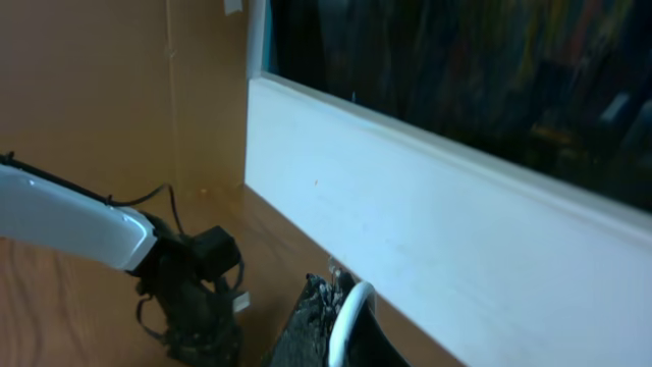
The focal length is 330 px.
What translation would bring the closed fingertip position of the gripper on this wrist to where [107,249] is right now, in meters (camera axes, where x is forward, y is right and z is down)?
(0.239, -0.219, 0.034)

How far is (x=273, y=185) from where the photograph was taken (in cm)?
101.5

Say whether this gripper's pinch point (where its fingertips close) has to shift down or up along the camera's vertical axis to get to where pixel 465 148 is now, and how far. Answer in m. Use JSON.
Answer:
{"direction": "up", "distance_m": 0.095}

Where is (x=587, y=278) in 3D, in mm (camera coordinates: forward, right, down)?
(456, 369, 135)

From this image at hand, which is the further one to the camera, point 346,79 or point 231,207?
point 231,207

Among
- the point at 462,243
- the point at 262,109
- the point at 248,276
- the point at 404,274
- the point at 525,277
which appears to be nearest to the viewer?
the point at 525,277

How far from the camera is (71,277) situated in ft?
2.242

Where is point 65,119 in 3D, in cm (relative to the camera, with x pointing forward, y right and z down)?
(74.4, -58.5, -14.1)

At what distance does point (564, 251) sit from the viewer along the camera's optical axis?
471 mm

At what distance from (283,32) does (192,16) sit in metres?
0.241

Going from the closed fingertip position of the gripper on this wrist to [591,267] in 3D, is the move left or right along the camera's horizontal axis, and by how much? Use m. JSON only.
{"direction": "right", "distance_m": 0.370}

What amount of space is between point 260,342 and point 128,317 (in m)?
0.253

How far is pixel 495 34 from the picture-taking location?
0.533 metres

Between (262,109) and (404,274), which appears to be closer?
(404,274)

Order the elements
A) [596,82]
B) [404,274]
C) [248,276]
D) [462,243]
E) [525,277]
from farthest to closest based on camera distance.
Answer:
[248,276]
[404,274]
[462,243]
[525,277]
[596,82]

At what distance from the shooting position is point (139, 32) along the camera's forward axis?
0.771 m

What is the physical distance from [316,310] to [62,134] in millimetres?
912

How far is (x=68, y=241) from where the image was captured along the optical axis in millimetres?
301

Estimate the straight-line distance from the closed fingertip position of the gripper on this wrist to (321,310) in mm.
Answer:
20

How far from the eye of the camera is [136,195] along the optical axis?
3.009 feet

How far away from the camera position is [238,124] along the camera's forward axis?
1043 mm

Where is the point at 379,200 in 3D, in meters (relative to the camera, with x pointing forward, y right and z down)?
(0.712, 0.121, 0.039)

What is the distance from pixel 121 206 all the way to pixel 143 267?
0.073 metres

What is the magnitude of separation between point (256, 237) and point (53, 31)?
0.630m

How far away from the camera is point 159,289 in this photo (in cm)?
40.9

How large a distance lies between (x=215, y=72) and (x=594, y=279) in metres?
0.939

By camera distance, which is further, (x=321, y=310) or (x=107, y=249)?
(x=107, y=249)
